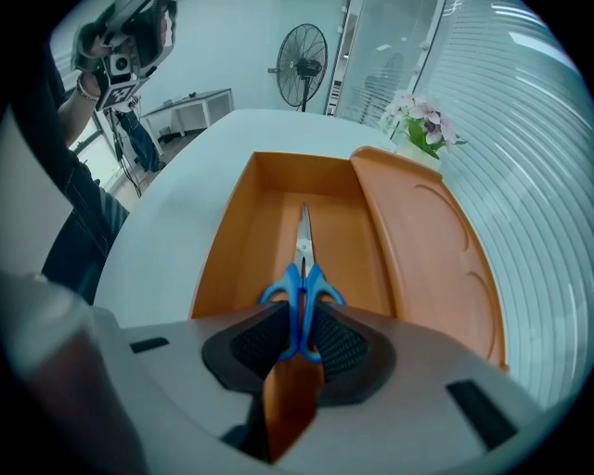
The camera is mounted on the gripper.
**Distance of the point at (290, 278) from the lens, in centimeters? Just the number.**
11.4

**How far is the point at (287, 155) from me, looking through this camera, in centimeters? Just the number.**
13.7

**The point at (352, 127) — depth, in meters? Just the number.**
0.409

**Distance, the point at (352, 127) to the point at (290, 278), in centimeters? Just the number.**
54.4

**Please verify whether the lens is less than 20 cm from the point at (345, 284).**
yes

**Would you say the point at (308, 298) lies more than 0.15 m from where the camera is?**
no

